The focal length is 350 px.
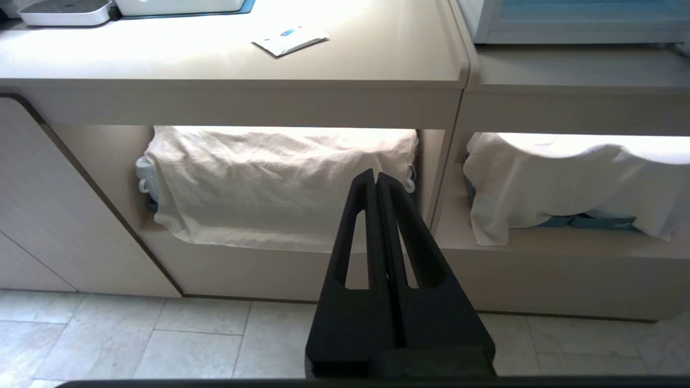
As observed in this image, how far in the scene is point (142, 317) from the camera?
4.182 feet

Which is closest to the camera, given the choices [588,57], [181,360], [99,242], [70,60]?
[588,57]

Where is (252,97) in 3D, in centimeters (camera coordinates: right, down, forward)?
(-16.4, -18.2, 62.4)

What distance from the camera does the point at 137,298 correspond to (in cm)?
131.7

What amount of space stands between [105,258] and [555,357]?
4.897 feet

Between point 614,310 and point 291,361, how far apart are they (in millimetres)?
1083

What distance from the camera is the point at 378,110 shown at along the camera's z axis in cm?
62.9

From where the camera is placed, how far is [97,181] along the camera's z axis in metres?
0.861

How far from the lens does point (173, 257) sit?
1.101m

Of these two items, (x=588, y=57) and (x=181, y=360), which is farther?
(x=181, y=360)

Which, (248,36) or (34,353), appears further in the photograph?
(34,353)

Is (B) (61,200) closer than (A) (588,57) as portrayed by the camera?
No

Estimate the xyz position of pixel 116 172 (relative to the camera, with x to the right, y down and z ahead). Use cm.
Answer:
(-59.7, -7.1, 91.5)

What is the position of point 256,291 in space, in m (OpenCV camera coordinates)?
(-0.313, 0.325, 1.240)

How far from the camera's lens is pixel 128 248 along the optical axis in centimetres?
105.1

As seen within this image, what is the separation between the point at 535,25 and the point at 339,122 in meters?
0.380

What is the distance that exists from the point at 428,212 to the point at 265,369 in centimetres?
77.1

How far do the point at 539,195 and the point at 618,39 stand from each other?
39.0 centimetres

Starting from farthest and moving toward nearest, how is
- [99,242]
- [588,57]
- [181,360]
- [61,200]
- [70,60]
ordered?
[181,360] > [99,242] > [61,200] > [70,60] > [588,57]

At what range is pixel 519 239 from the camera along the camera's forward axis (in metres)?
0.963

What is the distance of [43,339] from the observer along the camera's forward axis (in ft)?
4.086

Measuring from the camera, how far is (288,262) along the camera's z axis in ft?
3.507

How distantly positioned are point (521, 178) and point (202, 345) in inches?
44.70
